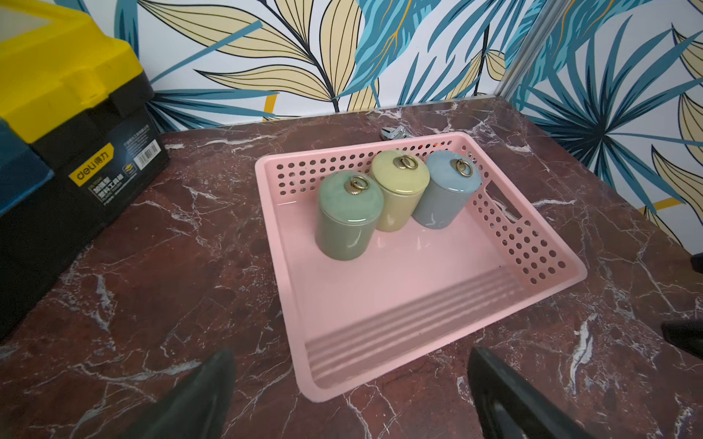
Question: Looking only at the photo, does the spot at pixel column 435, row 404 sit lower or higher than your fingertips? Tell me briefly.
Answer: The spot at pixel column 435, row 404 is lower in the photo.

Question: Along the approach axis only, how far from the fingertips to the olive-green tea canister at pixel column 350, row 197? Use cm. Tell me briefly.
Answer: About 19.6 cm.

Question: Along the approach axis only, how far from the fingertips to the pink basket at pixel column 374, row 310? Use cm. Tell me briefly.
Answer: About 16.3 cm.

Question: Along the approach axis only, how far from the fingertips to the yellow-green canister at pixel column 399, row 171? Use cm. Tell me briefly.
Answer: About 24.4 cm.

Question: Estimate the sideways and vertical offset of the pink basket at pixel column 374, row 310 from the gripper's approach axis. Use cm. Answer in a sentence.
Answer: Move 3.0 cm to the right and 14.6 cm down.

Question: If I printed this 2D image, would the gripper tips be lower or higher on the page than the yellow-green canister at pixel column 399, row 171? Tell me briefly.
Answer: In the 2D image, the gripper tips appear lower than the yellow-green canister at pixel column 399, row 171.

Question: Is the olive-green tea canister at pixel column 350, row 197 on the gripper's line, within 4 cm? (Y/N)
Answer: Y

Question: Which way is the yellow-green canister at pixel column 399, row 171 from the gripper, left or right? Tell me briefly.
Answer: Hmm, right.

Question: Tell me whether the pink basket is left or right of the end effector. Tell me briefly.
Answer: From what I can see, right.

